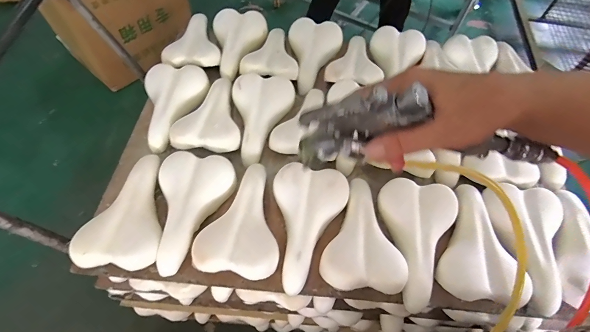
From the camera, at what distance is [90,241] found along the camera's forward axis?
57.6 centimetres

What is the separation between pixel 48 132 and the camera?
164.7cm

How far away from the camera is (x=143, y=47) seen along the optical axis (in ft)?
5.364

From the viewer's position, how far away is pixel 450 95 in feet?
0.742

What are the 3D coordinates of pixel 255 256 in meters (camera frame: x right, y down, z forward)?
(-0.073, 0.168, 0.592)

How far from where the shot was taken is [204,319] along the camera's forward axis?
0.855 m

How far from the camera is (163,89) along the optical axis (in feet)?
2.625

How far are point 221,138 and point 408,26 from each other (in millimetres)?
1381

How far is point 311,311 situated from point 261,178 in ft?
1.003

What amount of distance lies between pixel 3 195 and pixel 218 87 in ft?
4.976

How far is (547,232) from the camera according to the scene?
24.87 inches

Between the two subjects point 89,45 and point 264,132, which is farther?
point 89,45

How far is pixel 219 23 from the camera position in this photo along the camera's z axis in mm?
952

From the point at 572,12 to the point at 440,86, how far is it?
2337 mm

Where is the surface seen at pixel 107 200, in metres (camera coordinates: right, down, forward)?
(-0.416, 0.077, 0.710)

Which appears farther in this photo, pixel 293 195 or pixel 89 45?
pixel 89 45

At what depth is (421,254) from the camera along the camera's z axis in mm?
614

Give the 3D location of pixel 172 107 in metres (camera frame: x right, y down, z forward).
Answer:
(-0.298, -0.142, 0.778)

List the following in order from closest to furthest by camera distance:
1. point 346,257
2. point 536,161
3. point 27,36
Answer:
point 536,161
point 346,257
point 27,36

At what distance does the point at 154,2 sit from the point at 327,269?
4.998ft

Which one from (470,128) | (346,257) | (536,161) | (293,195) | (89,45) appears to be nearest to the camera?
(470,128)

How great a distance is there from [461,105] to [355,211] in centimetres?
44.2

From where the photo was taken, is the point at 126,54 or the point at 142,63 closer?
the point at 126,54
